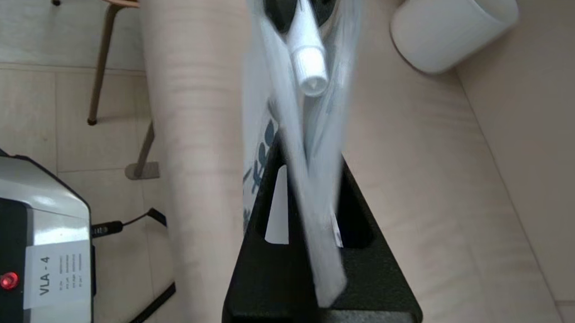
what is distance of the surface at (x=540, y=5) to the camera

approx. 364 millimetres

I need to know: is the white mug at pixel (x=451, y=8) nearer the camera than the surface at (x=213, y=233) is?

no

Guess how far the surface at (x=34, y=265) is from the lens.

approx. 578 millimetres

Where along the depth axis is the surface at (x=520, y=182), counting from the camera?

approx. 386 millimetres

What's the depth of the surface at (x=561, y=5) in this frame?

approx. 350 millimetres

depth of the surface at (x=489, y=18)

approx. 335 millimetres

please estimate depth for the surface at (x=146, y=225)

approx. 922 millimetres

